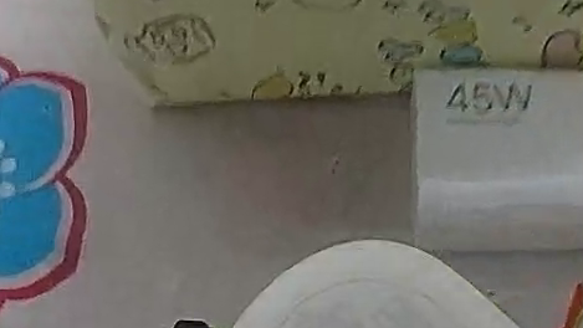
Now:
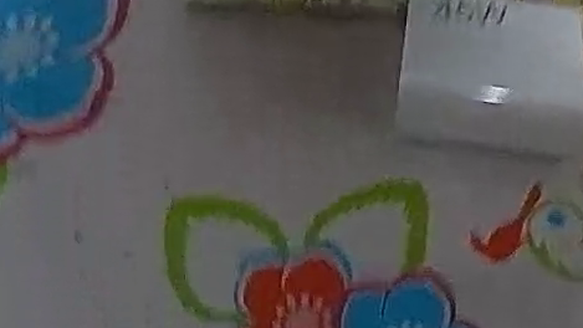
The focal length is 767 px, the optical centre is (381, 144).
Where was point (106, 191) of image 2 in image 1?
out of view
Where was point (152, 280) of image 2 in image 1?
out of view
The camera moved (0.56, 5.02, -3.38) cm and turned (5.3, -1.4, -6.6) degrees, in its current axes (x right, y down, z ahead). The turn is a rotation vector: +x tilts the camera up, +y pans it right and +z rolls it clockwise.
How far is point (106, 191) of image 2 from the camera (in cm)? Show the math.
In image 1: out of view, so can't triangulate
Depth ≈ 21.7 cm
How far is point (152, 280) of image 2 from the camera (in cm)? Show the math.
In image 1: out of view, so can't triangulate
Depth ≈ 20.3 cm
